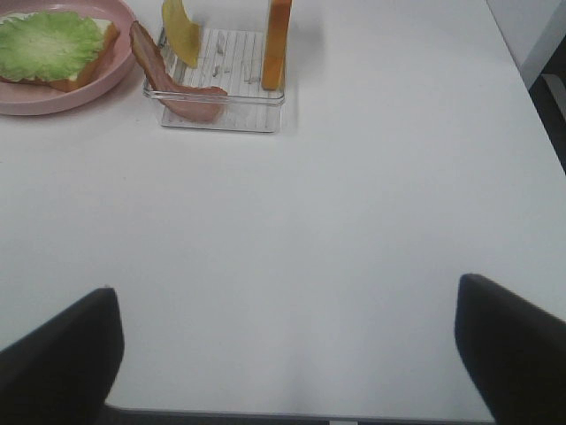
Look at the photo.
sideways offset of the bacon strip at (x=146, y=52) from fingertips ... left by 11.9 centimetres
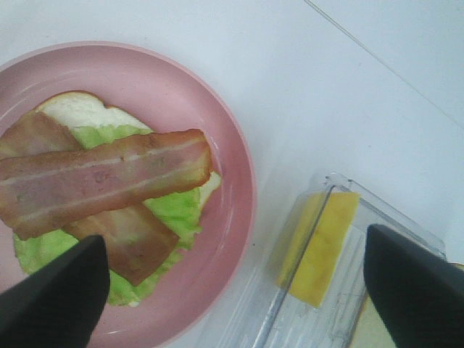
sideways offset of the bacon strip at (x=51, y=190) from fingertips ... left by 10.7 centimetres
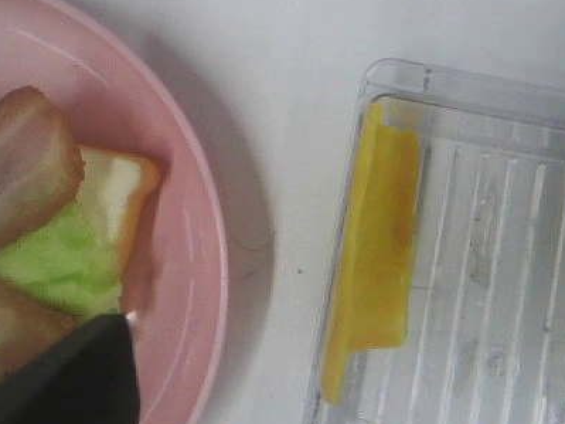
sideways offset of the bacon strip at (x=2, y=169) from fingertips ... left by 11.8 centimetres
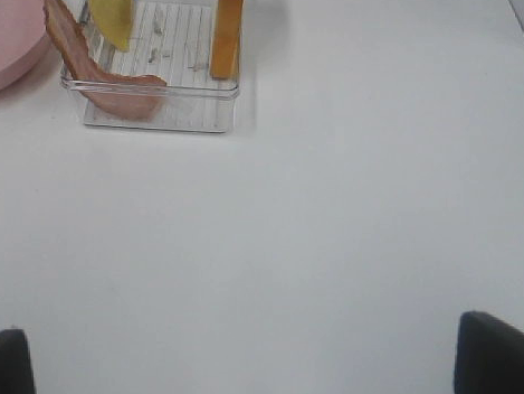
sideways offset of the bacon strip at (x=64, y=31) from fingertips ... left by 11.9 centimetres
